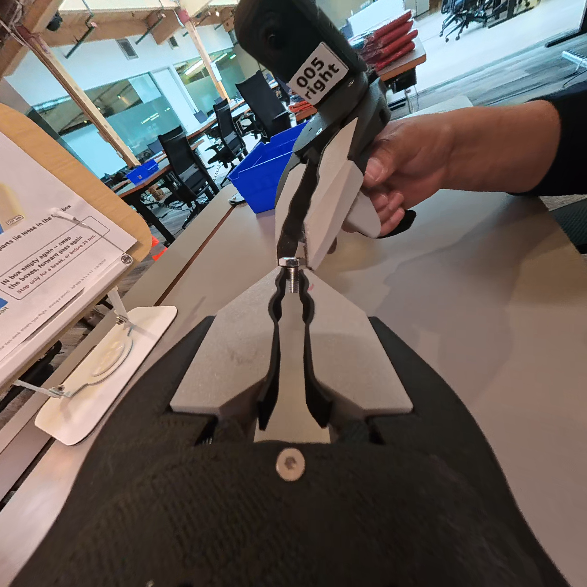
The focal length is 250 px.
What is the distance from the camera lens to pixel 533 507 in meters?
0.134

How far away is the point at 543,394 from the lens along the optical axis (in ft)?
0.538

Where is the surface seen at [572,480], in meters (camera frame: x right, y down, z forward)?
(0.153, 0.103, 0.135)

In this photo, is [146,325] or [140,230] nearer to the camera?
[140,230]

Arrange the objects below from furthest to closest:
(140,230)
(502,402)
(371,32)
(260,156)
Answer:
(371,32) → (260,156) → (140,230) → (502,402)

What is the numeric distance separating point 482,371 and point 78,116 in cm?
748.3

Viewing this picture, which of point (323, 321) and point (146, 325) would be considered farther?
point (146, 325)

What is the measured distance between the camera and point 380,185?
0.214m

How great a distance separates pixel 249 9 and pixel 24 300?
340 mm

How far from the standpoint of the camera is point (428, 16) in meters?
4.568

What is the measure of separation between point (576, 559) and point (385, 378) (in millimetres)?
158

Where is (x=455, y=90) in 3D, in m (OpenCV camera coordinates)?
(1.821, -2.286, 2.775)

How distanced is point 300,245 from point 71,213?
311 mm

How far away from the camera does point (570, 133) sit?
8.50 inches

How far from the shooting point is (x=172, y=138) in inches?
99.63

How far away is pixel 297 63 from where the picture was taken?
0.582 ft

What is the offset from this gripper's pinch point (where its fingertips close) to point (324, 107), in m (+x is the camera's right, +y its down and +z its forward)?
(0.026, -0.138, 0.050)

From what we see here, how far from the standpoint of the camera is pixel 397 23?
1.351 meters

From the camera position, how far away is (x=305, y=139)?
20.1 cm

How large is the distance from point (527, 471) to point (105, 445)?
0.695 feet

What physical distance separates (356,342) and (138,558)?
69 mm

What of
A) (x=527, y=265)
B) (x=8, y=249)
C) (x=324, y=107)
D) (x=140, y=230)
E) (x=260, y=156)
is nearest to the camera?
(x=324, y=107)

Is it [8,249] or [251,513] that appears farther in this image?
[8,249]

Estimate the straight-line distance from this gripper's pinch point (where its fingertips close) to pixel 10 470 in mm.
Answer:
487

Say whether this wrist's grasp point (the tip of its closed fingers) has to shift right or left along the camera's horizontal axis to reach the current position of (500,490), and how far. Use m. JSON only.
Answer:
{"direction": "right", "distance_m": 0.042}

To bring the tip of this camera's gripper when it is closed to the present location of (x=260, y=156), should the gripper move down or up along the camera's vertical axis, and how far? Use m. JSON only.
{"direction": "up", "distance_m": 0.352}

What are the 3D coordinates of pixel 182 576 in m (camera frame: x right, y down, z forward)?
(-0.017, 0.043, 0.037)
